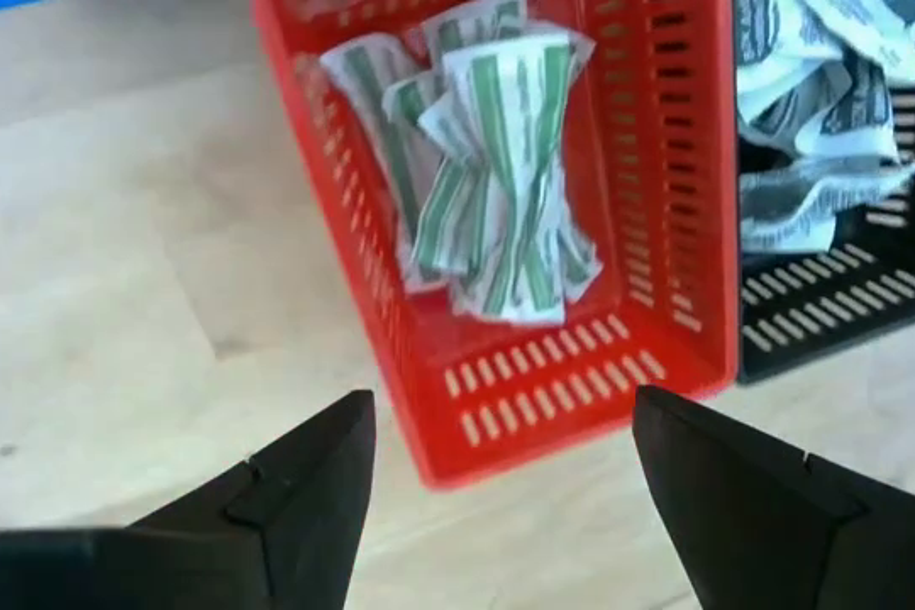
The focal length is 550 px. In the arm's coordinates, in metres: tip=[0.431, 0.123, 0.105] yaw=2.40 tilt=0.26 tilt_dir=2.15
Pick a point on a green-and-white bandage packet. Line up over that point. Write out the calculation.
Green-and-white bandage packet: pixel (368, 61)
Spot straight below the gripper: (411, 258)
Offset right in the picture ≈ -0.011 m
Offset up in the picture ≈ 0.064 m
Picture right, in the arm's axes = (cos(yaw), sin(yaw)) = (cos(2.40), sin(2.40)) = (-0.737, 0.675)
Picture up, in the arm's axes = (-sin(yaw), cos(yaw)) = (-0.675, -0.737)
Move = offset right × picture right + offset up × picture up = -0.011 × (-0.737, 0.675) + 0.064 × (-0.675, -0.737) = (-0.035, -0.055) m
Goal = tip + move = (0.431, 0.123) + (-0.035, -0.055) = (0.396, 0.068) m
Length of the move = √((-0.035)² + (-0.055)²) = 0.065 m
Lined up to begin with (within 0.02 m)? 0.065 ≥ 0.02, so no
